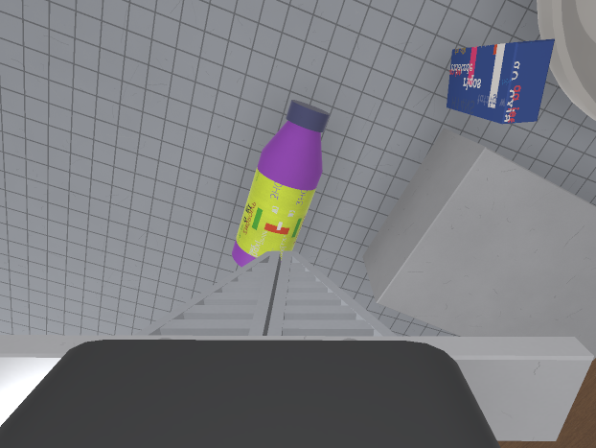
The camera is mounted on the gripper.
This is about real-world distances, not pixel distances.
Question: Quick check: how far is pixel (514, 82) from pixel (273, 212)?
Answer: 16.8 cm

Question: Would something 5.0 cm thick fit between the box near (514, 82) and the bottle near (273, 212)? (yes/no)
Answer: Yes

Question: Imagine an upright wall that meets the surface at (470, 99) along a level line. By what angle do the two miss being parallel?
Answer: 0°

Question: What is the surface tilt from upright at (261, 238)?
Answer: 78°

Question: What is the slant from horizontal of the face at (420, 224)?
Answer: 90°

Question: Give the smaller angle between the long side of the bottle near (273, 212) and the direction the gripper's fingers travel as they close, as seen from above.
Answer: 70°

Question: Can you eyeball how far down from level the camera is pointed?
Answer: 65°

